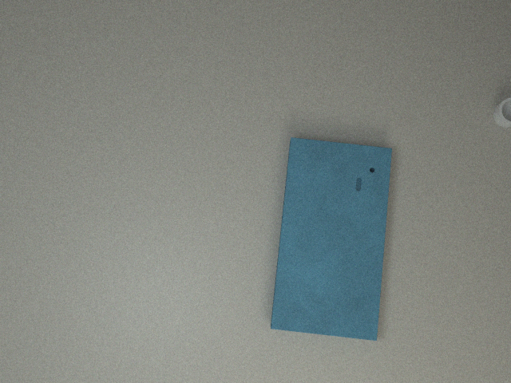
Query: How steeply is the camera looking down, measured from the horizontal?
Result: Roughly 82 degrees
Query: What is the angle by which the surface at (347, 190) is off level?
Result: Roughly 0 degrees
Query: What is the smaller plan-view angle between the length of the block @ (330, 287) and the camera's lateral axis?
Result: Roughly 84 degrees
